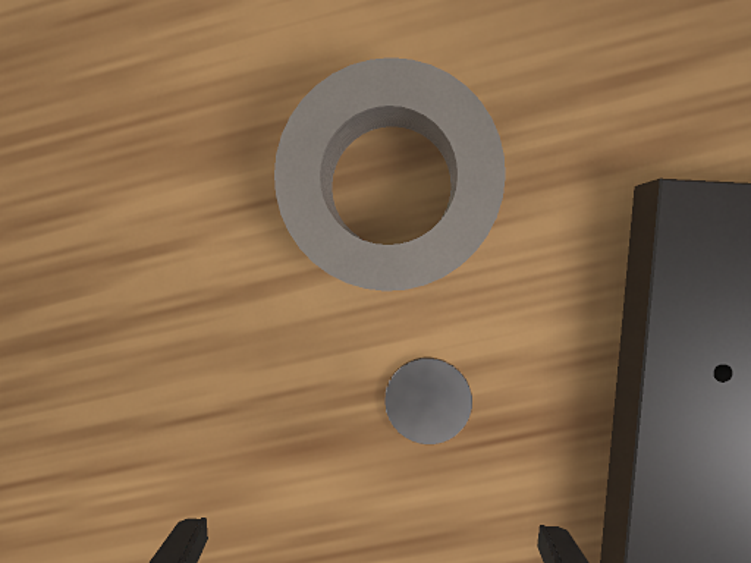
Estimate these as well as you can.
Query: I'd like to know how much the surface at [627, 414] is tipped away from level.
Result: About 90°
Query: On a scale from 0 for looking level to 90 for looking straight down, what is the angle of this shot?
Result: About 85°
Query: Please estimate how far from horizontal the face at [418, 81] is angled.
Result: About 0°
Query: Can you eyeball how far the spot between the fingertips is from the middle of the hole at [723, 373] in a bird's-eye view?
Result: About 3 inches
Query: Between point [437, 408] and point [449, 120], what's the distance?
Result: About 3 inches
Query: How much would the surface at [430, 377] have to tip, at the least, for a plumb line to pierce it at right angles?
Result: About 0°
